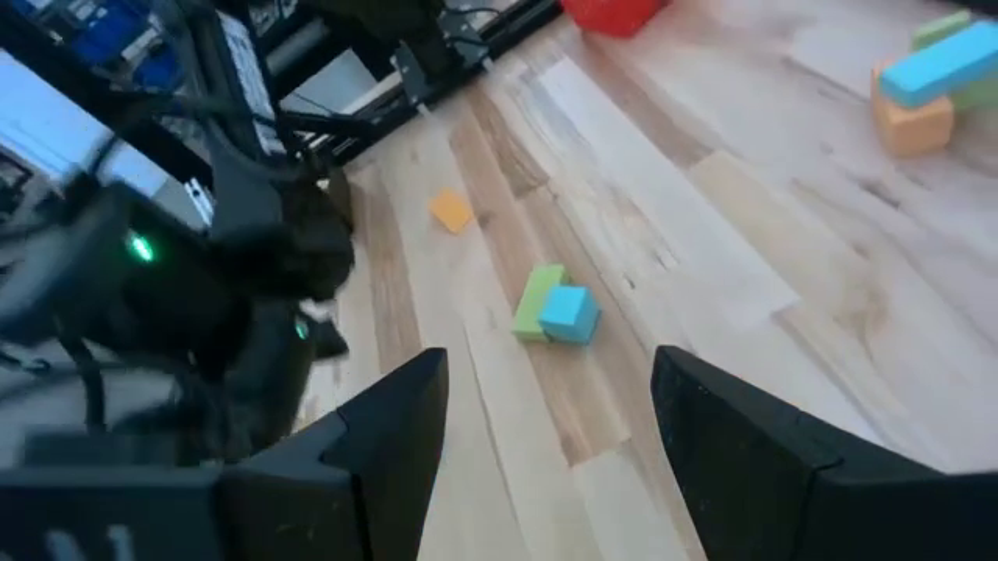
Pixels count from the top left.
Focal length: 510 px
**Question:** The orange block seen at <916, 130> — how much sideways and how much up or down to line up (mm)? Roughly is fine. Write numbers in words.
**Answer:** right: two hundred forty-three millimetres and up: thirty-six millimetres

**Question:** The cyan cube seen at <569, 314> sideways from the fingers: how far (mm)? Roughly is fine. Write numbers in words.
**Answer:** right: thirty-three millimetres

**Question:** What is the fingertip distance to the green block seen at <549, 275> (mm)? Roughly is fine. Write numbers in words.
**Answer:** two hundred ninety-two millimetres

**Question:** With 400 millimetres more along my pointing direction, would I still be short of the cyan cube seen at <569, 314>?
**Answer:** no

